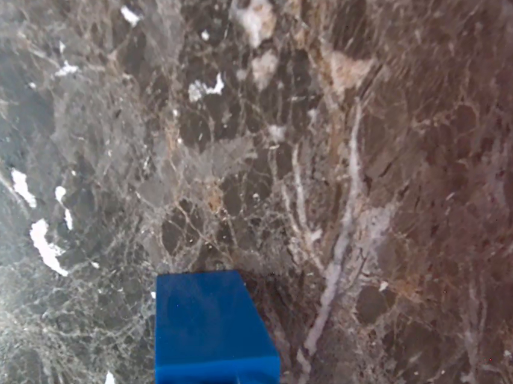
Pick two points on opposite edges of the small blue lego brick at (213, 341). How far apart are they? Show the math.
True size ≈ 3.1 cm
Opposite edges: (155, 341), (271, 341)
Apparent size = 271 - 155 = 116 px
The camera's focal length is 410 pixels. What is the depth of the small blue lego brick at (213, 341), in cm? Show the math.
Distance from the camera = focal length × true size / apparent size = 410 × 3.1 / 116 = 11.0 cm
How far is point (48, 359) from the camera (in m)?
0.161
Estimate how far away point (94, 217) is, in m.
0.146
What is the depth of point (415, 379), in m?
0.180
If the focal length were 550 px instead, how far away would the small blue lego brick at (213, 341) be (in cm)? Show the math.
Distance from the camera = focal length × true size / apparent size = 550 × 3.1 / 116 = 14.7 cm
